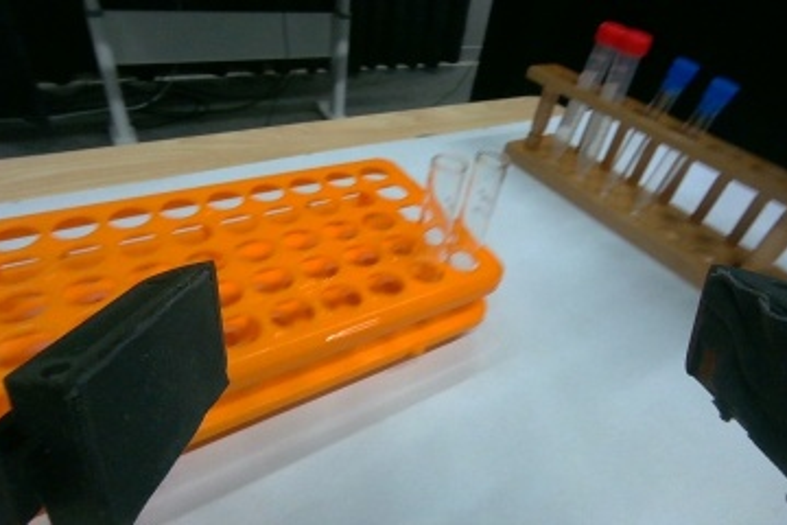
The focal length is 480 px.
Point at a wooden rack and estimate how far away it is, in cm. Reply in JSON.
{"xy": [670, 230], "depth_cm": 36.4}
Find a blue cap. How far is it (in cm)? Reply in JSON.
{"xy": [683, 71], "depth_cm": 31.8}
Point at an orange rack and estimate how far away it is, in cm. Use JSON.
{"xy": [342, 300], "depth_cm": 21.0}
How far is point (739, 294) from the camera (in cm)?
7.4
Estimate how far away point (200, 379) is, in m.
0.078
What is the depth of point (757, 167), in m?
0.305
